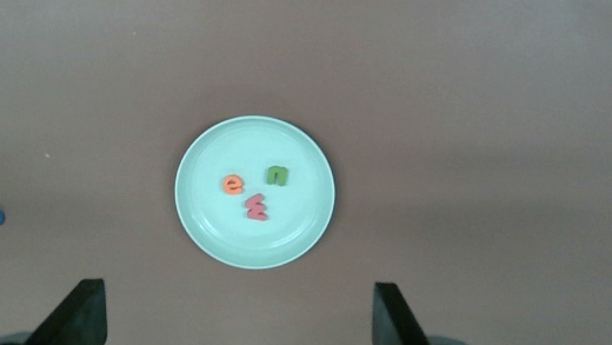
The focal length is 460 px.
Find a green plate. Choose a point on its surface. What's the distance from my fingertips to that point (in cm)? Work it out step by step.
Where the fingertips would meet: pixel (243, 292), depth ≈ 16.4 cm
Green plate: pixel (204, 231), depth ≈ 58.7 cm
Ahead = object depth - fingertip depth = 58.7 - 16.4 = 42.3 cm
Right of the fingertips ≈ -7.9 cm
Down from the fingertips ≈ 7.5 cm
Total distance = √(ahead² + right² + down²) = √(42.3² + (-7.9)² + 7.5²) = 43.7 cm
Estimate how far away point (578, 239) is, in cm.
58.7
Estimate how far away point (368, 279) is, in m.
0.60
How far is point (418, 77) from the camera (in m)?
0.56
